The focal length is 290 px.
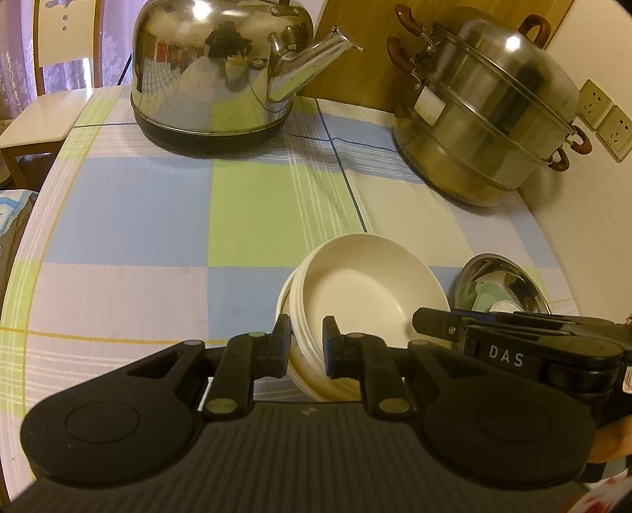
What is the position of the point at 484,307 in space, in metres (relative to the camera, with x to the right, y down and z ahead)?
(0.210, 0.068, 0.302)

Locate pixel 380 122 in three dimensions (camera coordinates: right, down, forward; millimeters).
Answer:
(132, -237, 498)

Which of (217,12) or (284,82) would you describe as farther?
(284,82)

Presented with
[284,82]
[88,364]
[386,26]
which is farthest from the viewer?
[386,26]

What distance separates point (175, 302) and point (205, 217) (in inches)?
3.76

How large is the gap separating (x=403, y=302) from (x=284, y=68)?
24.5cm

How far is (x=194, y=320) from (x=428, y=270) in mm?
187

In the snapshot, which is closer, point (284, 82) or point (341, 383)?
point (341, 383)

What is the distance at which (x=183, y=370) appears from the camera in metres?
0.07

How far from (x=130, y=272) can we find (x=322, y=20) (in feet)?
1.44

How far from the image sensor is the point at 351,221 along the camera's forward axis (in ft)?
1.10

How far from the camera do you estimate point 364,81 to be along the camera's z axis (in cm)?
46.8

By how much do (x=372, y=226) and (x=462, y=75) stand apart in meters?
0.23

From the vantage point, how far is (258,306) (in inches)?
9.80

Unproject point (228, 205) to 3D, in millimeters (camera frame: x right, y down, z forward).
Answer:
(-83, -47, 298)

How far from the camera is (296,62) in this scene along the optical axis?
0.24 m

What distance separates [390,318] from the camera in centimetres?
21.4

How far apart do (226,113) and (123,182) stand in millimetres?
137

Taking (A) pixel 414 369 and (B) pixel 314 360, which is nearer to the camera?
(A) pixel 414 369

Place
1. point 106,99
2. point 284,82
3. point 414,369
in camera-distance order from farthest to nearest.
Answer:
point 106,99
point 284,82
point 414,369

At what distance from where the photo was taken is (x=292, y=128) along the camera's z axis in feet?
1.34

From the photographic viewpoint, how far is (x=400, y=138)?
426mm

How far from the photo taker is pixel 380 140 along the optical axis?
0.46m
